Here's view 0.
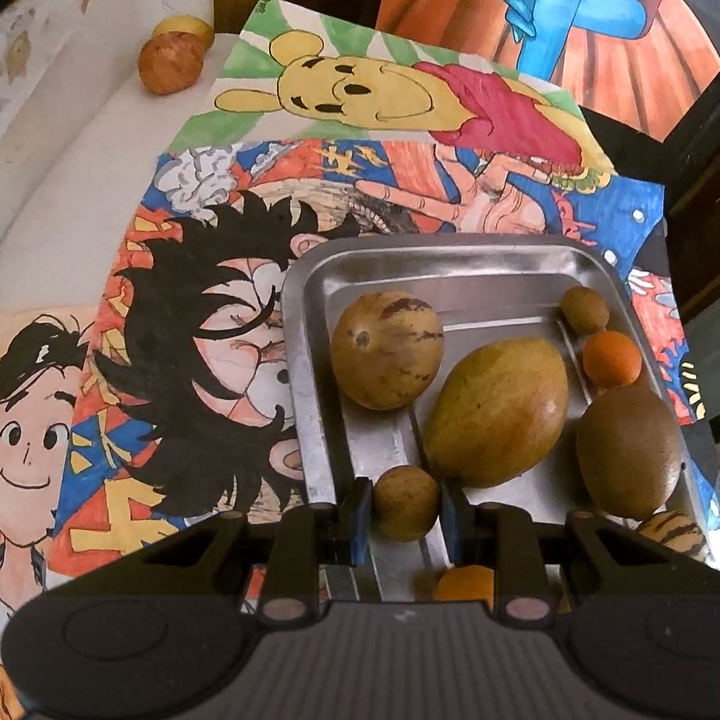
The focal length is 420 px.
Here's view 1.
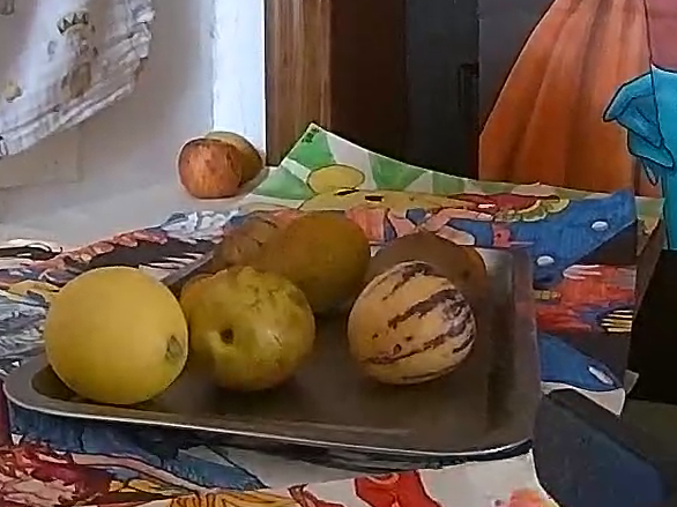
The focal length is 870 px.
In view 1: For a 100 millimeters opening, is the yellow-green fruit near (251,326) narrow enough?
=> Yes.
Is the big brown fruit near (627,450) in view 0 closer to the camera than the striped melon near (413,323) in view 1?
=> Yes.
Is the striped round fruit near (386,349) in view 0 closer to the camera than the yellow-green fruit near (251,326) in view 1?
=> Yes.
